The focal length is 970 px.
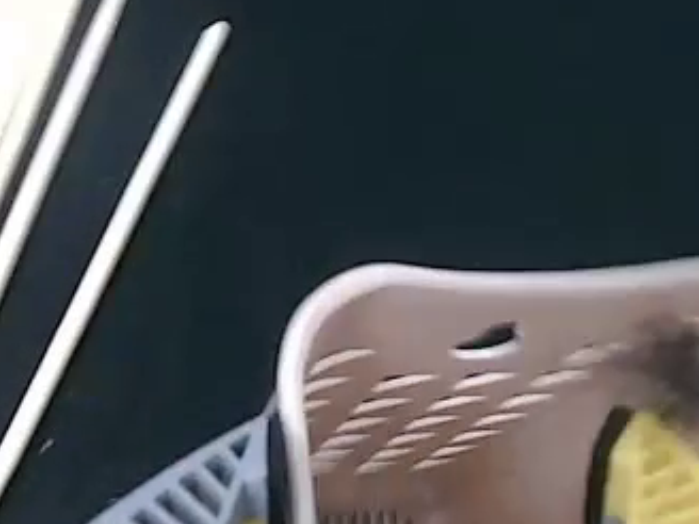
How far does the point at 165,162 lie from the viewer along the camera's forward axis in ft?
0.998

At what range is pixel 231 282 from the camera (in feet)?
0.969

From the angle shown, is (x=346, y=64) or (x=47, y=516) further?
(x=346, y=64)

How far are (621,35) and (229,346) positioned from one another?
19.4cm

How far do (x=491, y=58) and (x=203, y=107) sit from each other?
0.106 m

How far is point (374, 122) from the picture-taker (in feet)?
1.070

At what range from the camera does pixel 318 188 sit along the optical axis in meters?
0.313

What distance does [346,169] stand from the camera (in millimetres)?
317

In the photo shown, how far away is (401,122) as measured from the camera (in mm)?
329

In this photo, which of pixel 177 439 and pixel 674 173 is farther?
pixel 674 173

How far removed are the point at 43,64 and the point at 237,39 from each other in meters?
0.063

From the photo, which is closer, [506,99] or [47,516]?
[47,516]

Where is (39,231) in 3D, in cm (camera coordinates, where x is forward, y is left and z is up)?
(28.8, 9.2, 0.9)

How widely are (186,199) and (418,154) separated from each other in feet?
0.262

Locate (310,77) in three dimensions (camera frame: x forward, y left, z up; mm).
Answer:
(326, 13, 62)

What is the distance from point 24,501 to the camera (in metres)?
0.262

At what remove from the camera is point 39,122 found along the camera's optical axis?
0.977ft

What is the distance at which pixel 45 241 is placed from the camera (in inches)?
11.29

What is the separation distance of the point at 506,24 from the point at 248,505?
274 mm

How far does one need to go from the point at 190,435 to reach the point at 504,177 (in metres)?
0.138

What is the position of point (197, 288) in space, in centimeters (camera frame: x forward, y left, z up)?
(29.2, 4.6, -0.8)
